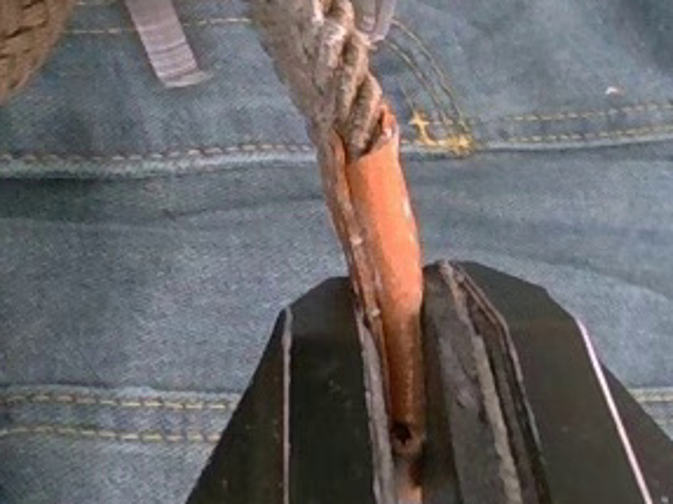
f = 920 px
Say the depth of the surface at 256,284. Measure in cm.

18.0 cm.

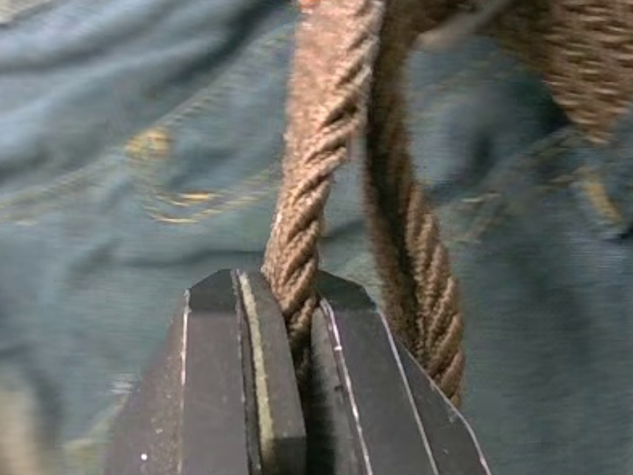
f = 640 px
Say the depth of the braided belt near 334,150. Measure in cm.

9.0 cm.

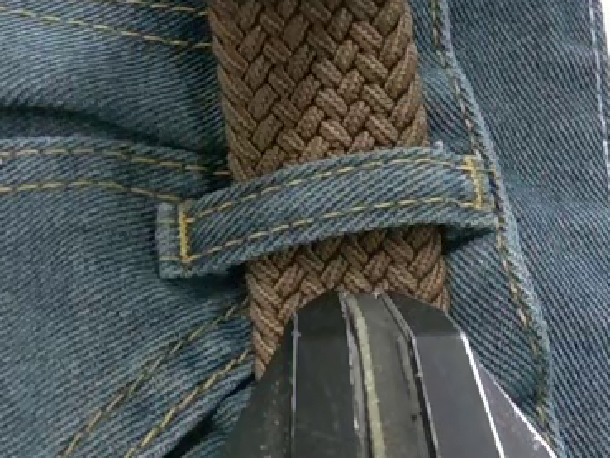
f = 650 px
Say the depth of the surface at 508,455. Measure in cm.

5.9 cm.

